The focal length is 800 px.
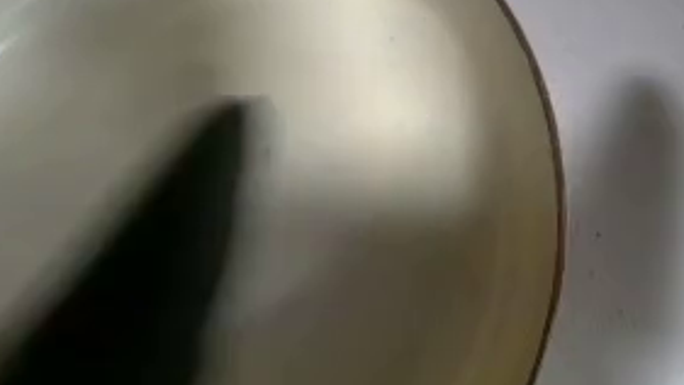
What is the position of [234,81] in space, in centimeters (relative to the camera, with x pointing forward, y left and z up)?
(16.8, 2.1, 2.3)

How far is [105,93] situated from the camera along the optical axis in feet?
0.568

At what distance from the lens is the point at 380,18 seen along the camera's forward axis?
0.521 feet

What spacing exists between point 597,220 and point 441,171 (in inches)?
1.23

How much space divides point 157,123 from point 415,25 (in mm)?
57

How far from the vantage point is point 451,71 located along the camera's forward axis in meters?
0.152

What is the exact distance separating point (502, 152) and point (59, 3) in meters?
0.100

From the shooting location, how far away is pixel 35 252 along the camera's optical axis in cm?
17.0

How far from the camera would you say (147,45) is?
0.566 feet

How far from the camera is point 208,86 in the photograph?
169mm

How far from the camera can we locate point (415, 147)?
0.156m

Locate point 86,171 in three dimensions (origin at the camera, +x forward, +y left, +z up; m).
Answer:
(0.171, 0.051, 0.005)

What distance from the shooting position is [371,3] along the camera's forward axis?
0.160 metres

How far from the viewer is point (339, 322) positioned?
0.158m

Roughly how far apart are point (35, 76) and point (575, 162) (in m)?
0.114

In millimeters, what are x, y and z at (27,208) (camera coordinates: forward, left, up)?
(172, 62, -3)
